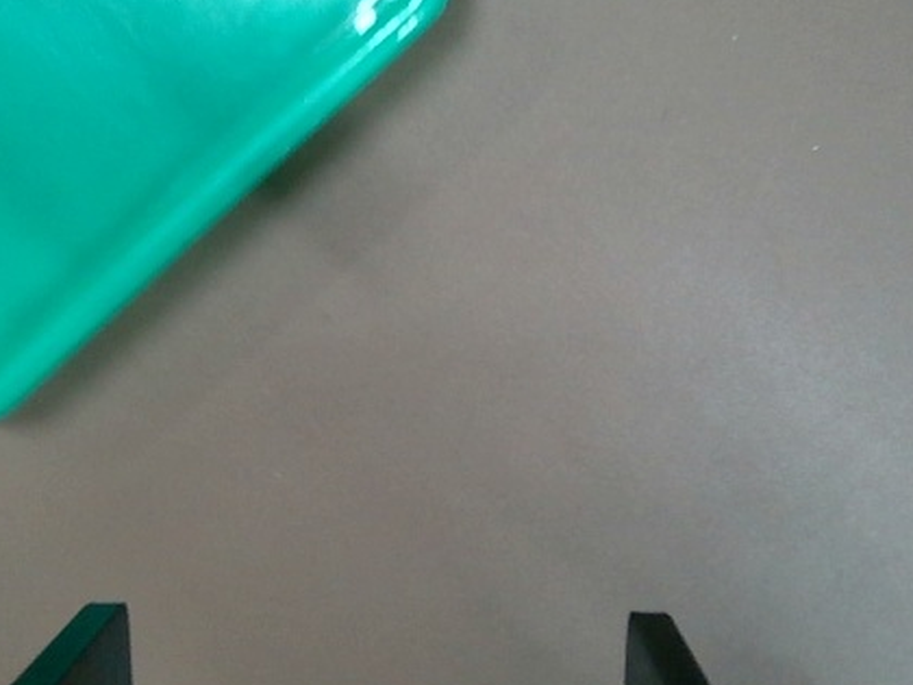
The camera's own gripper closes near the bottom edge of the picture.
Give the distance from the end effector fingertips to the tray located at [31, 38]. I need it in cm. Roughly is fine. Number only.

25

